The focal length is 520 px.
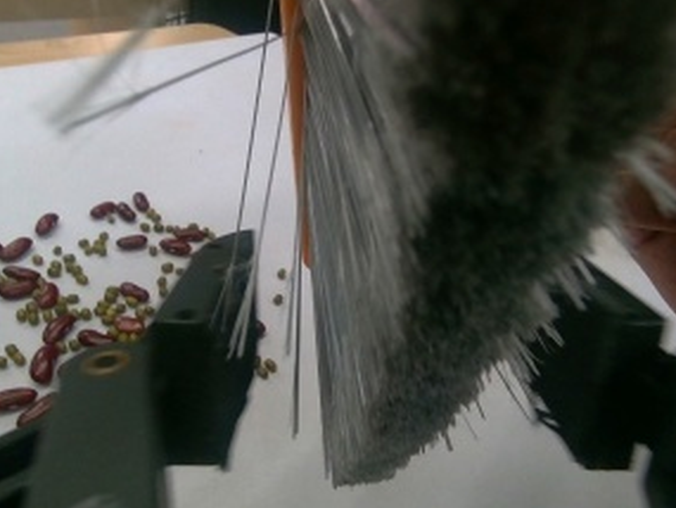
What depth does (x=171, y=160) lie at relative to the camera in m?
0.334

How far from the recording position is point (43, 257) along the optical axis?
0.239 meters

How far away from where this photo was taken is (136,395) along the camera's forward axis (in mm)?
62

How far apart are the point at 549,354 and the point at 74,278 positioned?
0.698 feet

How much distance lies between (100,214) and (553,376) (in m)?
0.248

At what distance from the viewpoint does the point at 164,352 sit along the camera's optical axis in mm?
74

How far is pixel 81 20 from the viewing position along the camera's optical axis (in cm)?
149.1

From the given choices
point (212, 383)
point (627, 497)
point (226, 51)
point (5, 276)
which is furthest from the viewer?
point (226, 51)

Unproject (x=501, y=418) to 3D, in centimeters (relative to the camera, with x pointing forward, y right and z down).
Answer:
(22.1, 7.0, 7.1)

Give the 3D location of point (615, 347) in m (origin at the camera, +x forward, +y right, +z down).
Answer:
(0.075, 0.040, 0.014)

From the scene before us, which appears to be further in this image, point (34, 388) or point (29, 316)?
point (29, 316)

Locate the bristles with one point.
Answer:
(466, 193)

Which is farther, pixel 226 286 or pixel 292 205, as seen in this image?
pixel 292 205

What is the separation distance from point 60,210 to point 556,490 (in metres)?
0.268

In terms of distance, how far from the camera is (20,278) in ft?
0.728

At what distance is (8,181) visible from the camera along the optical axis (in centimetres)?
27.9

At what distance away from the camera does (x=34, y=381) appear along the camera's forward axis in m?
0.187

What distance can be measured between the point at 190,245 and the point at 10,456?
0.662 feet
